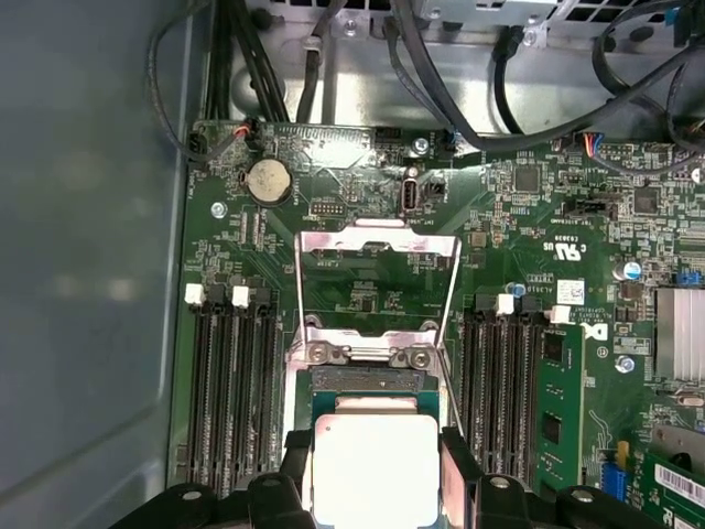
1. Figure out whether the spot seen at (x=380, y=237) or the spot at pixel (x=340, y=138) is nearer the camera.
the spot seen at (x=380, y=237)
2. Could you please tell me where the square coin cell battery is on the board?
The battery is round, at the upper left.
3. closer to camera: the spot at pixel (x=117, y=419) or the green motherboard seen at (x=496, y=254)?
the spot at pixel (x=117, y=419)
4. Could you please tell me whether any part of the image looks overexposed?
Yes, the square chip's top.
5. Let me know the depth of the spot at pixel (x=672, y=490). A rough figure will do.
165 mm
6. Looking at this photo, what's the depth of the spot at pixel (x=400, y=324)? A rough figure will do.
205 mm
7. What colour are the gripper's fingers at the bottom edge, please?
Black.
